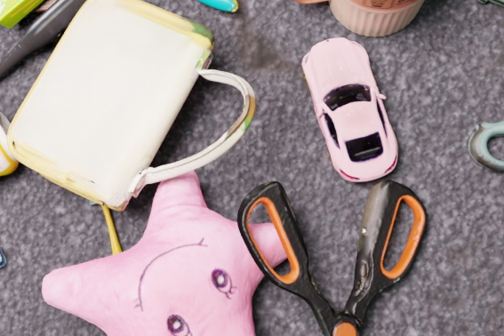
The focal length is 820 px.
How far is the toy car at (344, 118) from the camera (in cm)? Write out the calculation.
Edges: (327, 39), (375, 180)
Actual size ≈ 12.0 cm
Size in pixels = √((375 - 327)² + (180 - 39)²) = 149 px
Depth = focal length · actual size / size in pixels = 820 · 12.0 / 149 = 66.0 cm
